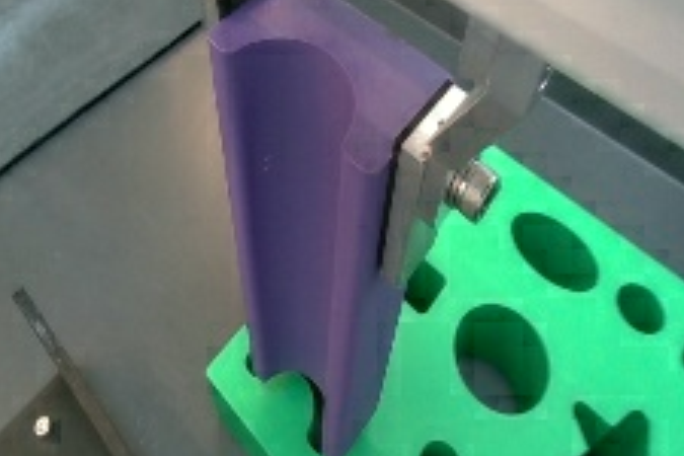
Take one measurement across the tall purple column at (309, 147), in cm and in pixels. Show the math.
Physical size ≈ 14.1 cm
Endpoints: (261, 376), (341, 2)
Apparent size = √((341 - 261)² + (376 - 2)²) = 382 px
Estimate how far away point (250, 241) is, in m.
0.170
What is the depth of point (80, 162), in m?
0.409
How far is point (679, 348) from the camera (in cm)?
26.1
